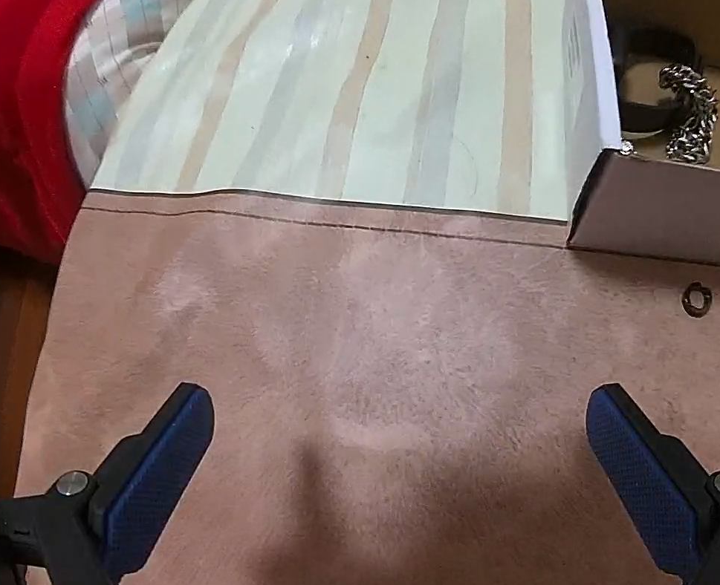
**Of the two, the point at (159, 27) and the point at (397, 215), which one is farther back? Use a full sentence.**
Given the point at (159, 27) and the point at (397, 215), the farther one from the lens is the point at (159, 27).

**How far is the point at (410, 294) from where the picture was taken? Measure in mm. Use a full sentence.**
The point at (410, 294) lies at roughly 175 mm from the camera.

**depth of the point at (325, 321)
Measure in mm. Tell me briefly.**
The scene depth at the point at (325, 321) is 180 mm.

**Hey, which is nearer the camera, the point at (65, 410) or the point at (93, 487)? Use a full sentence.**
Of the point at (65, 410) and the point at (93, 487), the lower depth value goes to the point at (93, 487).

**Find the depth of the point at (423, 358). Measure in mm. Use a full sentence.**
In this image, the depth of the point at (423, 358) is roughly 167 mm.

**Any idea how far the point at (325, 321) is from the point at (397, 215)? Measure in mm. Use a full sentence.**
The vector from the point at (325, 321) to the point at (397, 215) has a length of 52 mm.

